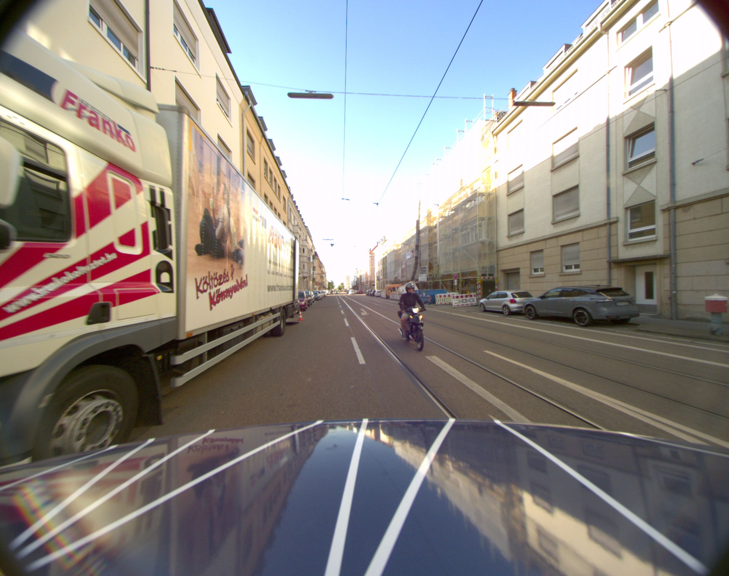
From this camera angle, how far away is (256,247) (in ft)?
20.2

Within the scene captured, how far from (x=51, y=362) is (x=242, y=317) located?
3536 millimetres

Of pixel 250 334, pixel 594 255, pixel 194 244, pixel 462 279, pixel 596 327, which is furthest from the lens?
pixel 462 279

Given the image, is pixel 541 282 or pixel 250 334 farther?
pixel 541 282

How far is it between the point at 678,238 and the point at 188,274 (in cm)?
1631

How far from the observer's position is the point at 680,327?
934 centimetres

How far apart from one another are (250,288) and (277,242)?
2.89 meters

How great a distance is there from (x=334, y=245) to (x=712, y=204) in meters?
20.7

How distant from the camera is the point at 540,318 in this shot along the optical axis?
13.7 meters

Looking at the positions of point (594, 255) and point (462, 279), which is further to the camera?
point (462, 279)

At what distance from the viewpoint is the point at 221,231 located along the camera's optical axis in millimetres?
4254

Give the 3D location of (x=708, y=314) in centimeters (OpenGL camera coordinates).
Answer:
(970, -66, -726)

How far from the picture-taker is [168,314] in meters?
3.06

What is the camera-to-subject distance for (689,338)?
25.4 ft

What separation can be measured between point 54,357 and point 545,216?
68.6 ft

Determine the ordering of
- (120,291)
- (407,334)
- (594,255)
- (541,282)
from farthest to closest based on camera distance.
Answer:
(541,282), (594,255), (407,334), (120,291)

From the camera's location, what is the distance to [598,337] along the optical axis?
28.5ft

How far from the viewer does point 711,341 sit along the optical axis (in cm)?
721

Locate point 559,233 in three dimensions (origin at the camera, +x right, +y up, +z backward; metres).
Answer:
(11.77, 3.51, -15.58)

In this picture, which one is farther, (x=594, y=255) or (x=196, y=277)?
(x=594, y=255)

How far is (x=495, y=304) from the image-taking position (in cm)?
1581

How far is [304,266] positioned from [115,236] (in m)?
50.9

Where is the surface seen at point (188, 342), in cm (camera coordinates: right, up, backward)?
(-234, -68, -337)
